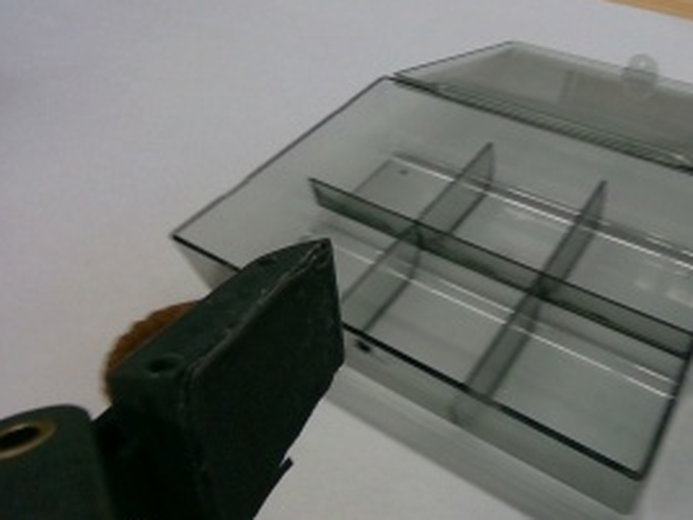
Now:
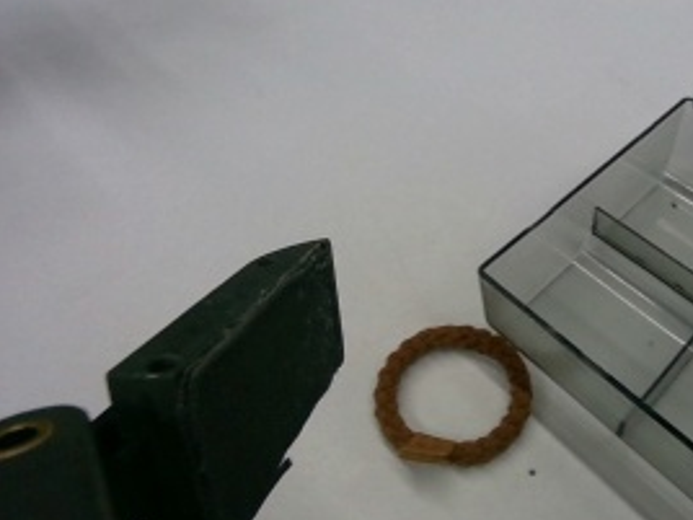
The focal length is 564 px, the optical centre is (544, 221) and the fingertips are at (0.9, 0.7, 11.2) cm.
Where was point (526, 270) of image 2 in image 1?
[242, 238]
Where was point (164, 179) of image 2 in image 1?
out of view
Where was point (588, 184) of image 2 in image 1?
[287, 154]
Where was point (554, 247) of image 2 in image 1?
[275, 217]
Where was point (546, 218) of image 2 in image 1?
[245, 185]
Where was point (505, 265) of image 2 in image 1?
[207, 231]
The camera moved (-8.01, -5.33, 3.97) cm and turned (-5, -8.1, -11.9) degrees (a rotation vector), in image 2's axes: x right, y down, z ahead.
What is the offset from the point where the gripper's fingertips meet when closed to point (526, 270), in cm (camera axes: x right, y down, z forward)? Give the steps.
Same point in image 1: (242, 238)
Lens distortion: small
With the camera's turn undone = (242, 238) rotated by (5, 8.1, 11.9) degrees = (344, 138)
Parallax in x = 344 - 526 = -182 px
Pixels from centre = 344 - 544 = -200 px
Depth = (focal length * move right - pixels from centre * move ahead) / parallax = (564 * (-8.01) - (-200) * 3.97) / (-182) = (-4517.64 - (-794)) / (-182) = -3723.64 / (-182) = 20.5 cm
Right of the camera = (x - centre x) * depth / focal length = (526 - 544) * 20.5 / 564 = -0.7 cm
Down from the camera = (y - centre y) * depth / focal length = (270 - 221) * 20.5 / 564 = 1.8 cm
Offset = (right, down, depth) - fingertips = (-0.7, 1.8, 20.5) - (0.9, 0.7, 11.2) = (-1.6, 1.1, 9.3) cm
If I closed now, would that point be between the fingertips? no
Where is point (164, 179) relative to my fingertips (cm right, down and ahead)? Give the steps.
Same point in image 1: out of view, so can't triangulate
Estimated depth: about 26.0 cm
Right of the camera: about -17.7 cm
Down from the camera: about -2.0 cm
Offset = (right, down, depth) - fingertips = (-17.7, -2.0, 26.0) - (0.9, 0.7, 11.2) = (-18.6, -2.7, 14.8) cm
If I closed now, would that point be between the fingertips? no
